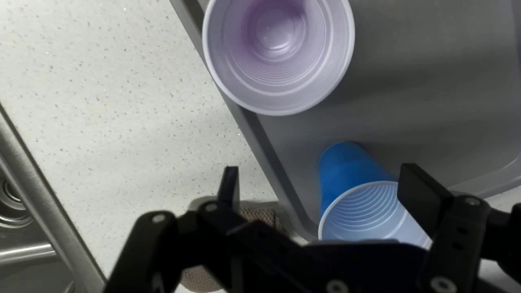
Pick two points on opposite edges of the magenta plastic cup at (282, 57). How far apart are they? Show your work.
Physical size ≈ 9.2 cm
Opposite edges: (204, 57), (351, 57)
Size in the image = 351 - 204 = 147 px
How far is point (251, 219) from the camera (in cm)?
33.8
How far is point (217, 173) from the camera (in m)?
0.355
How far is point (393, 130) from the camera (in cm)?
32.8
